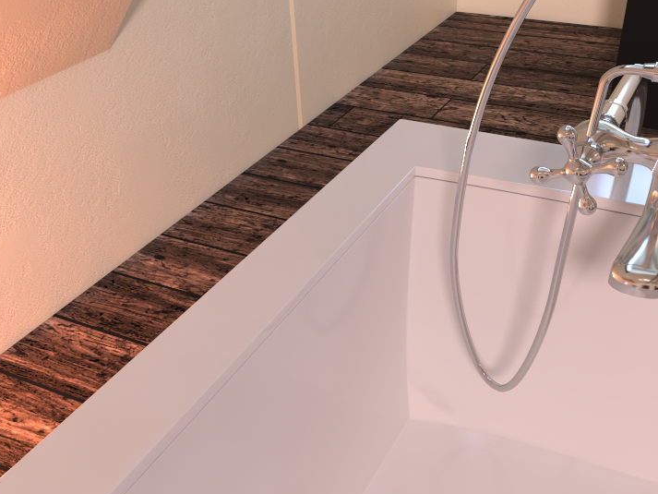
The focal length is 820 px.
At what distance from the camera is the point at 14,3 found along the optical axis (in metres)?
1.44

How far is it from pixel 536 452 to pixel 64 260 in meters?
1.26

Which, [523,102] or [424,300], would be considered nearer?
[424,300]

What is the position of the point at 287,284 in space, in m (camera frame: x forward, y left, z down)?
(0.89, 0.04, 0.04)

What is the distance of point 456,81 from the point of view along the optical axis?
3.22 m

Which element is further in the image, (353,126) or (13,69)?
(353,126)

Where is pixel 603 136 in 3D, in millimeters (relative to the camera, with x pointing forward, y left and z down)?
(799, -269, -109)

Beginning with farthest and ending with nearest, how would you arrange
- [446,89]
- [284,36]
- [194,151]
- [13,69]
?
1. [446,89]
2. [284,36]
3. [194,151]
4. [13,69]

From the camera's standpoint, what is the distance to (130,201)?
84.3 inches

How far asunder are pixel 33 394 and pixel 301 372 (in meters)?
1.04

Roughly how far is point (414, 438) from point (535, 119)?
1.92 meters

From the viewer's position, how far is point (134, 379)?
768 millimetres

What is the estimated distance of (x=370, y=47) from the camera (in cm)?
324

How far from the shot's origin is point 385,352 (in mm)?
1164

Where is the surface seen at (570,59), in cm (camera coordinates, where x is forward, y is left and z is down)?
(338, -101, -78)

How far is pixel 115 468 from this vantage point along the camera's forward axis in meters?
0.68

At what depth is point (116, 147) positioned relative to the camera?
204 cm

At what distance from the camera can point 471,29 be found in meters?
3.79

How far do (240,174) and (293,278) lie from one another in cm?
174

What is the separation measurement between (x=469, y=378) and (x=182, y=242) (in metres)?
1.24

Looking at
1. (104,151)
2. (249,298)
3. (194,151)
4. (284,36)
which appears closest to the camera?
(249,298)

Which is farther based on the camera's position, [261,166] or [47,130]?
[261,166]

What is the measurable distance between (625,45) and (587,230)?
1.85 metres
